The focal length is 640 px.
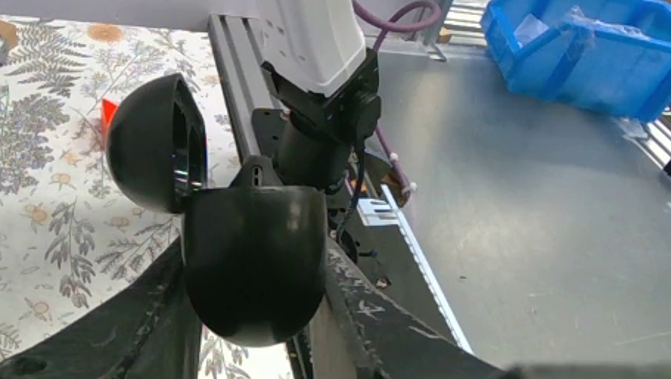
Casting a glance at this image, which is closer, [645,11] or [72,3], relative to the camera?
[72,3]

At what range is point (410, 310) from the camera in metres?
0.50

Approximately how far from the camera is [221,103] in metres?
0.65

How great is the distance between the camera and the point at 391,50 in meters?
0.84

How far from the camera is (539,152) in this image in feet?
2.45

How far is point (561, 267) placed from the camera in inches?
23.65

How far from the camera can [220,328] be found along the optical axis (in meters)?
0.10

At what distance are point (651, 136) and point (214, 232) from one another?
867 mm

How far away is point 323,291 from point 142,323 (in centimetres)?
3.3

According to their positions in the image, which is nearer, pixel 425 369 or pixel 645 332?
pixel 425 369

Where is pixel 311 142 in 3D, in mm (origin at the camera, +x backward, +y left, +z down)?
(-531, 21, -40)

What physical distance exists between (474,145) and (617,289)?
0.684 ft

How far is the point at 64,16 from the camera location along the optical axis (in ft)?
2.39

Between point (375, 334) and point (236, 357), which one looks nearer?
point (375, 334)

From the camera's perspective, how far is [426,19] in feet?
2.86

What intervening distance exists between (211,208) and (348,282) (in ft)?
0.10

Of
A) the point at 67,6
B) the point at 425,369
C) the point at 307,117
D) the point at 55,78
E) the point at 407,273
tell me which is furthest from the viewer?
the point at 67,6

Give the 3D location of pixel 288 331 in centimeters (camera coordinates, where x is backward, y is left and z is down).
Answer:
(-10.1, 0.8, 2.2)

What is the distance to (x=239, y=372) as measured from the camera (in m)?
0.42

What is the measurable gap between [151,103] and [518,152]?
0.68m

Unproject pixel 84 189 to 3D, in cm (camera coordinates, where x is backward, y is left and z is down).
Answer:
(-50.8, 20.9, 0.0)

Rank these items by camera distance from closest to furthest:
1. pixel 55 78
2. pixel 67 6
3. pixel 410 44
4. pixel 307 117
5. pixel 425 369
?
pixel 425 369 → pixel 307 117 → pixel 55 78 → pixel 67 6 → pixel 410 44
